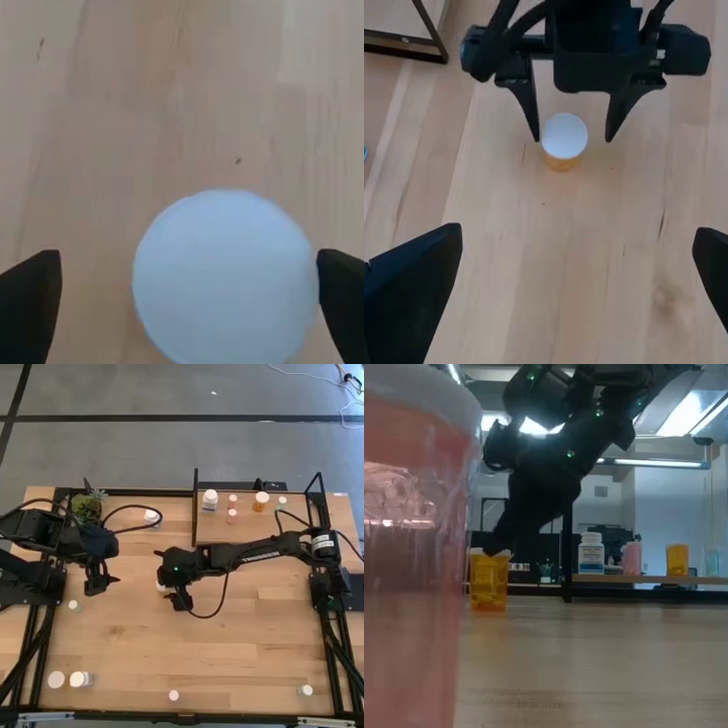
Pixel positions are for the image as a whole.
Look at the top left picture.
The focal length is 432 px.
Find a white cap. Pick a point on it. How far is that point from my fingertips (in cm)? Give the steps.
Where the fingertips would meet: at (195, 273), depth: about 10.9 cm
White cap: at (224, 283), depth: about 9.9 cm
Ahead = object depth - fingertip depth = 9.9 - 10.9 = -1.0 cm
Right of the fingertips: about 0.6 cm
Down from the fingertips: about 0.1 cm
Straight-line distance = sqrt(ahead^2 + right^2 + down^2) = sqrt((-1.0)^2 + 0.6^2 + 0.1^2) = 1.2 cm
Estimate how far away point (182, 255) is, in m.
0.101
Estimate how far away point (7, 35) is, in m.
0.195
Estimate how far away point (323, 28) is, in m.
0.201
